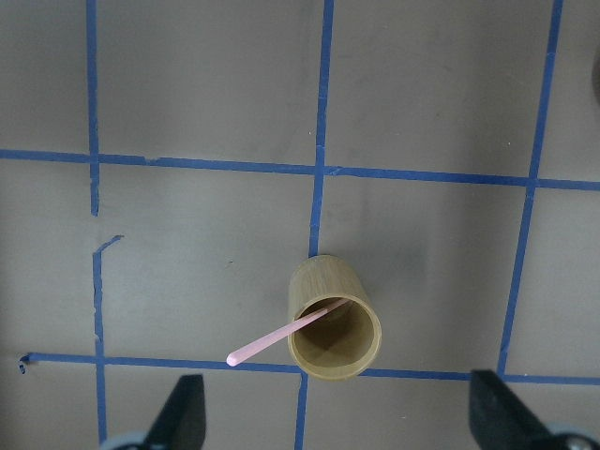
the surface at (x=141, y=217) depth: 19.3 inches.
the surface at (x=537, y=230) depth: 19.6 inches.
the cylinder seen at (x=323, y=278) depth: 16.3 inches.
